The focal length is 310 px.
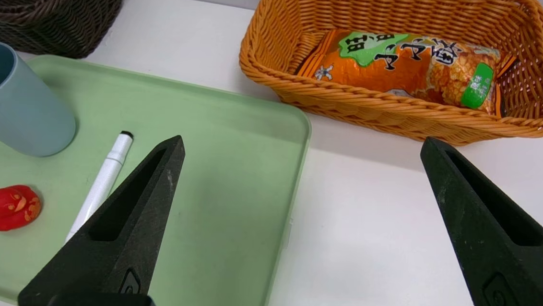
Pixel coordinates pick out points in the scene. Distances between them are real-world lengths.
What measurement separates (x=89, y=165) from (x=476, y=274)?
36.4 centimetres

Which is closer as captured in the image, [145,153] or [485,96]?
[485,96]

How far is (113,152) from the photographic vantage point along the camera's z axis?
13.07 inches

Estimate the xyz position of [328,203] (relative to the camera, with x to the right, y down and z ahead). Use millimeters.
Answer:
(59, 52, 318)

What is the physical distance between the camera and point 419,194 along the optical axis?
1.053ft

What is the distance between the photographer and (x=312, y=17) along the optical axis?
41.2 centimetres

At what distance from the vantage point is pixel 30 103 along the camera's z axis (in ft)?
0.95

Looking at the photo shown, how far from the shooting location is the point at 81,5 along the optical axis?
0.37 metres

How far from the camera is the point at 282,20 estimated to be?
37.5cm

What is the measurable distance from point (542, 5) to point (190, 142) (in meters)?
0.43

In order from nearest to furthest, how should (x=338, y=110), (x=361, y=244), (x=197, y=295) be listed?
(x=197, y=295), (x=361, y=244), (x=338, y=110)

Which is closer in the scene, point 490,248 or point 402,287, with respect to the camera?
point 490,248

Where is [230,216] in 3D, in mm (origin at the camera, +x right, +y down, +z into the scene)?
(-42, 64, 312)

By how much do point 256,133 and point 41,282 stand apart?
302 mm

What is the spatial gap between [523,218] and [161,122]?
1.156 ft

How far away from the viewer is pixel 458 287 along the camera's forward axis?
27.7 centimetres

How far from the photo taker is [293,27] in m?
0.40
